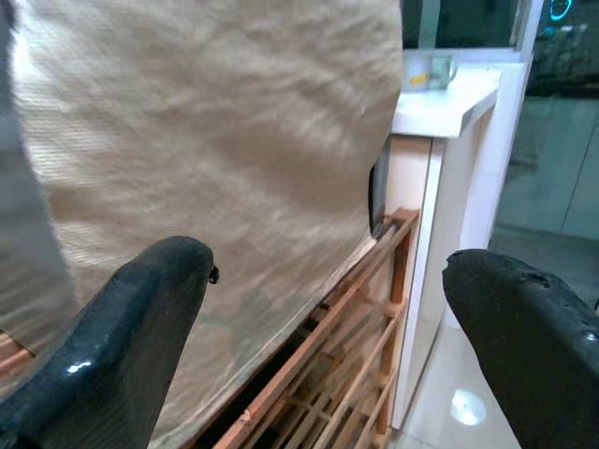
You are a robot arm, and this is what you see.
the beige cloth at pixel <207, 168> depth beyond the spot at <576, 411> (inches)	6.4
closer to camera (the spot at <145, 282> vs the spot at <398, 182>)	spot at <145, 282>
the beige cloth at pixel <207, 168> to the spot at <145, 282> dist (inches)	6.4
shallower of the spot at <253, 419> and the spot at <428, 304>	spot at <253, 419>
depth order the spot at <33, 58> vs the spot at <497, 117> - farther	spot at <497, 117>
dist the spot at <253, 419> to the spot at <398, 182> (inches)	17.1
